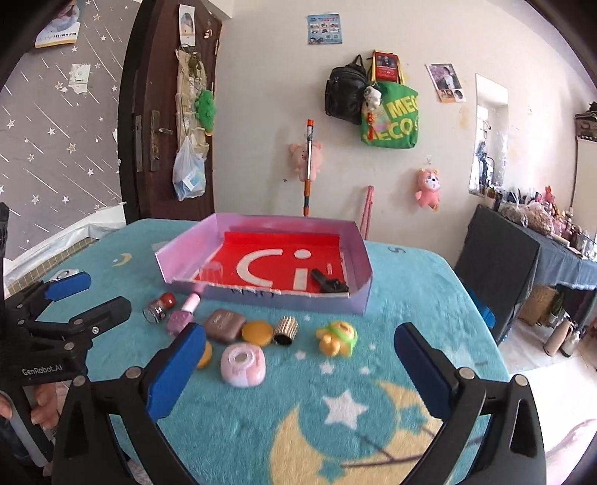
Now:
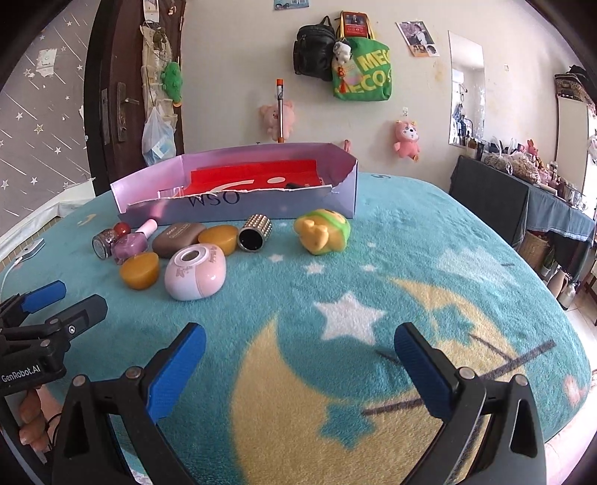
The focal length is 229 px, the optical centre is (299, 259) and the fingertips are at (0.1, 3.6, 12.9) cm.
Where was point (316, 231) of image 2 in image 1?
[331, 346]
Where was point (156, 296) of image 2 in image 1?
[212, 378]
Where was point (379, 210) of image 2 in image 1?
[387, 304]
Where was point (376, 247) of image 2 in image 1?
[375, 349]
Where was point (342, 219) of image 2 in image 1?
[352, 333]
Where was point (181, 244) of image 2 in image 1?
[228, 336]
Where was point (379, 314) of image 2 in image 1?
[363, 408]
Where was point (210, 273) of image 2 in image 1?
[256, 372]
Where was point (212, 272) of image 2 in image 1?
[257, 372]
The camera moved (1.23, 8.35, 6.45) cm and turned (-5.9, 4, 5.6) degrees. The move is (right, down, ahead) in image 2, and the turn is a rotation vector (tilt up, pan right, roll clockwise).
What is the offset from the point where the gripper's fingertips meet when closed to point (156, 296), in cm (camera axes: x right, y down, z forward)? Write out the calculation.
Match in image 1: (212, 378)
Lens distortion: too large to triangulate
Depth ≈ 14.5 cm
Right of the camera ≈ -10.6 cm
Down from the camera ≈ 2.8 cm
From the fingertips = (right, down, depth) − fingertips = (-10.6, 2.8, 14.5) − (0.1, 3.6, 12.9) = (-10.7, -0.8, 1.6) cm
Would closing now pinch that exact spot? no
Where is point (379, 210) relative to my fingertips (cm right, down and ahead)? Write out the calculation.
Match in image 1: (387, 304)
Lens distortion: too large to triangulate
Depth ≈ 27.6 cm
Right of the camera ≈ 10.3 cm
Down from the camera ≈ -6.3 cm
From the fingertips = (right, down, depth) − fingertips = (10.3, -6.3, 27.6) − (0.1, 3.6, 12.9) = (10.2, -9.9, 14.7) cm
Would closing now pinch that exact spot? no
